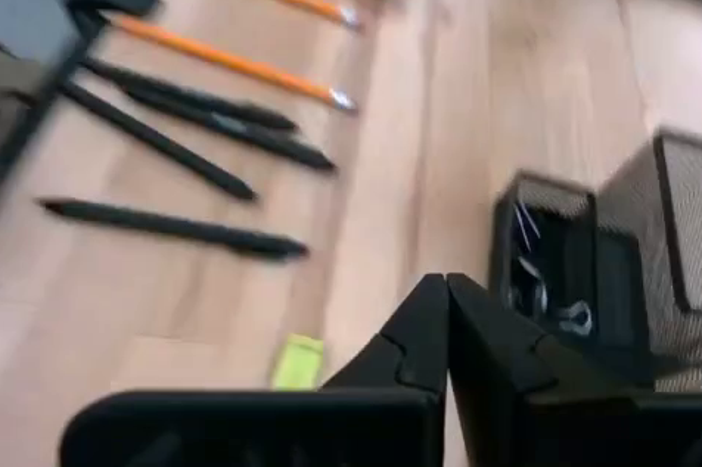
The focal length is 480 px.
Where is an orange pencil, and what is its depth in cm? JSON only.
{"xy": [133, 25], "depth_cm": 32.6}
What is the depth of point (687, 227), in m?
0.232
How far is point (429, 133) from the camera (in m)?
0.342
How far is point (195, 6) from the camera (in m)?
0.350
